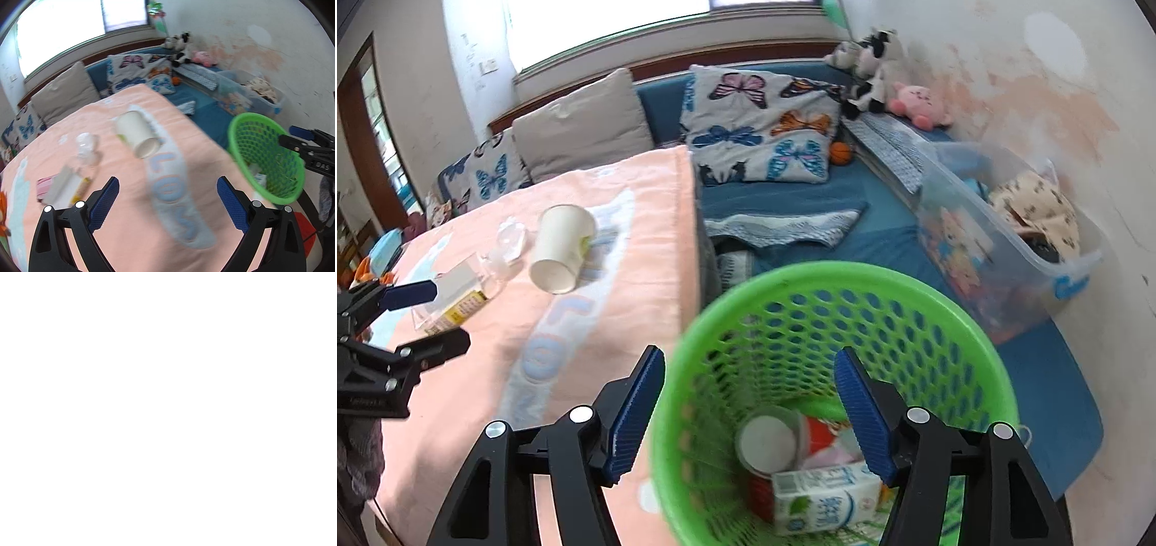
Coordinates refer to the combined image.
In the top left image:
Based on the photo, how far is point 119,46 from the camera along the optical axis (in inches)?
42.84

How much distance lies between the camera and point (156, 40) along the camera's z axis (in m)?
1.184

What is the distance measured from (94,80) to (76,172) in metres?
0.996

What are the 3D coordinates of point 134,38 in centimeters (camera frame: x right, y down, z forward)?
(-45.8, -146.4, 134.1)

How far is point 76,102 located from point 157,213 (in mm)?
1056

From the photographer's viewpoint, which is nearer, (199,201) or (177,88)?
(199,201)

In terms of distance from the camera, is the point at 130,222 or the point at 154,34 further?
the point at 154,34

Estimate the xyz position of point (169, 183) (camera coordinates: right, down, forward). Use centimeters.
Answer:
(0.4, 7.1, 21.7)

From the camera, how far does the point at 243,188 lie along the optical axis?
191 millimetres

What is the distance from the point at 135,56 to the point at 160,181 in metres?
1.097

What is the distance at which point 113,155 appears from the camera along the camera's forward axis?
26.1 cm

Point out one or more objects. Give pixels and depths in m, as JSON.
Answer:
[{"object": "pink blanket", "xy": [130, 230], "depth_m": 0.162}, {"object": "basket", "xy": [266, 155], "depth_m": 0.355}, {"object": "white paper cup", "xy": [138, 134], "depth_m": 0.226}, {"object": "yellow label", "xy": [80, 190], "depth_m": 0.188}]

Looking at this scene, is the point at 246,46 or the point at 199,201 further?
the point at 246,46

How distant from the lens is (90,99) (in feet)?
2.917

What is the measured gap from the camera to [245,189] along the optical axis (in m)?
0.189

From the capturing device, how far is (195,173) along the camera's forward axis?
223 mm

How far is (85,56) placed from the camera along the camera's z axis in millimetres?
1155

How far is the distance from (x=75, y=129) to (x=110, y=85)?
79.2 cm
